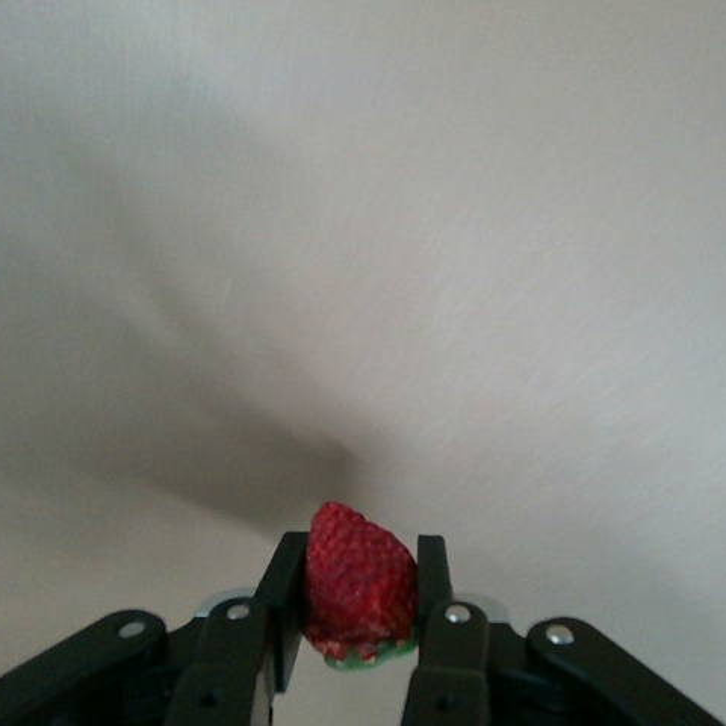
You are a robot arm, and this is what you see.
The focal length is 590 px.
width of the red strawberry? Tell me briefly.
I'd estimate 2.8 cm.
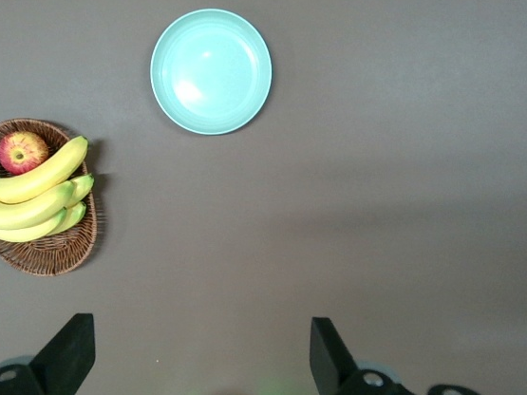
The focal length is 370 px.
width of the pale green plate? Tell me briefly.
I'd estimate 20.0 cm.
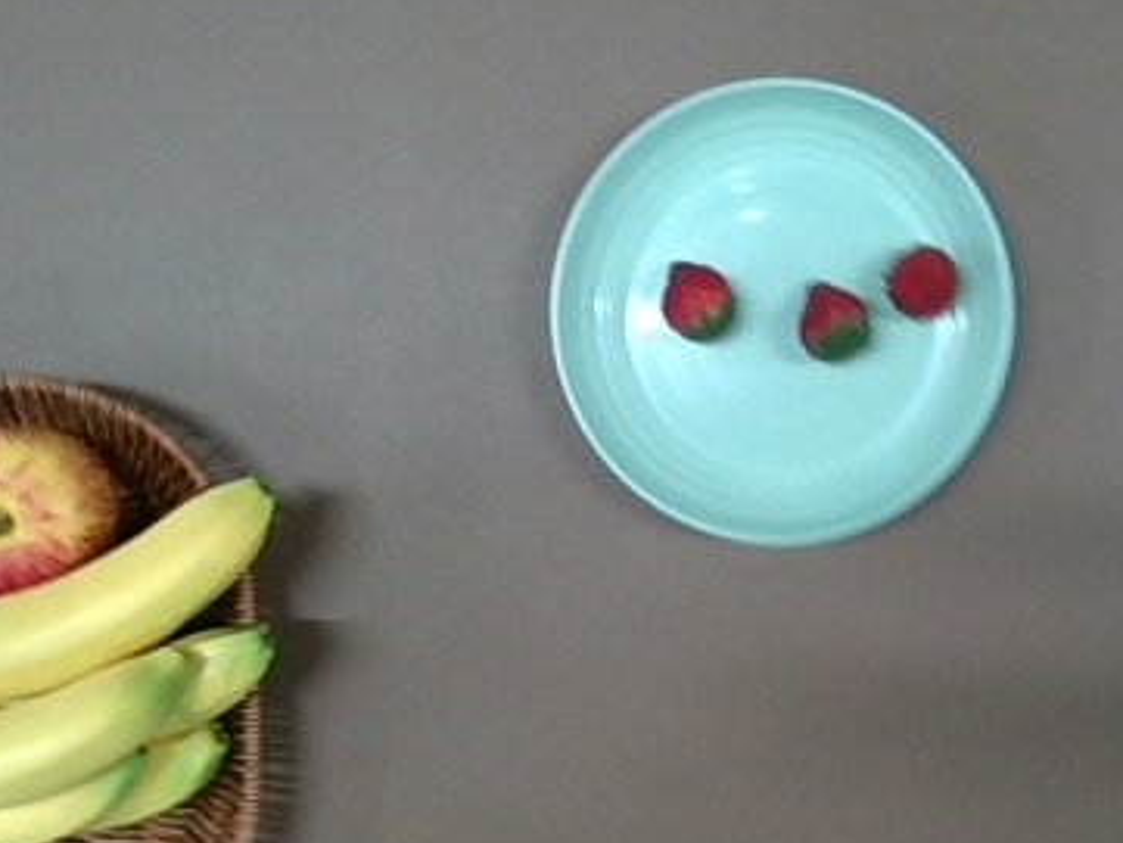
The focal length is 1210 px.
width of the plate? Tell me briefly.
I'd estimate 20.1 cm.
